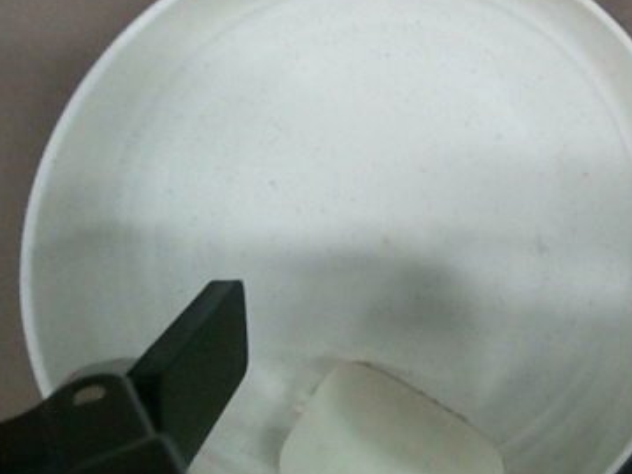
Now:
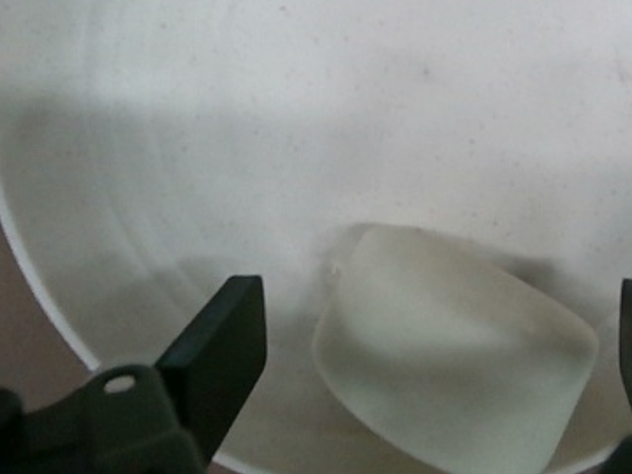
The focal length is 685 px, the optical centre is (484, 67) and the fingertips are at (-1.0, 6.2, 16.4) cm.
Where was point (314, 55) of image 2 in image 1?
[295, 222]
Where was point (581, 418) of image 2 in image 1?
out of view
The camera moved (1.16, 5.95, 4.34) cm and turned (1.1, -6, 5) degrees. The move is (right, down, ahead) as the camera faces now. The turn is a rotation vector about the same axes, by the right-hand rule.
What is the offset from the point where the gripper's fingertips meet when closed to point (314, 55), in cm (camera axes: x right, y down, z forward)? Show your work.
Match in image 1: (295, 222)
Lens distortion: small
With the camera's turn undone = (295, 222) rotated by (-1.1, 6, -5) degrees = (384, 245)
Disparity in y = 245 − 55 = 190 px
Pixels from centre = 245 − 67 = 178 px
Depth = (focal length × move down − pixels from centre × move ahead) ÷ disparity = (685 × 5.95 − 178 × 4.34) ÷ 190 = (4075.75 − 772.52) ÷ 190 = 3303.23 ÷ 190 = 17.4 cm
Right of the camera = (x − centre x) × depth ÷ focal length = (314 − 484) × 17.4 ÷ 685 = -4.3 cm
Down from the camera = (y − centre y) × depth ÷ focal length = (55 − 67) × 17.4 ÷ 685 = -0.3 cm
Offset = (right, down, depth) − fingertips = (-4.3, -0.3, 17.4) − (-1.0, 6.2, 16.4) = (-3.3, -6.5, 1.0) cm
Between the fingers? no
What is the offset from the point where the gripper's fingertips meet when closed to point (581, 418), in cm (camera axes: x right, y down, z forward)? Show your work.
Match in image 1: out of view, so can't triangulate
Depth by eye ≈ 16.1 cm
Right of the camera = (x − centre x) × depth ÷ focal length = (581 − 484) × 16.1 ÷ 685 = 2.3 cm
Down from the camera = (y − centre y) × depth ÷ focal length = (418 − 67) × 16.1 ÷ 685 = 8.2 cm
Offset = (right, down, depth) − fingertips = (2.3, 8.2, 16.1) − (-1.0, 6.2, 16.4) = (3.3, 2.0, -0.3) cm
Between the fingers? no
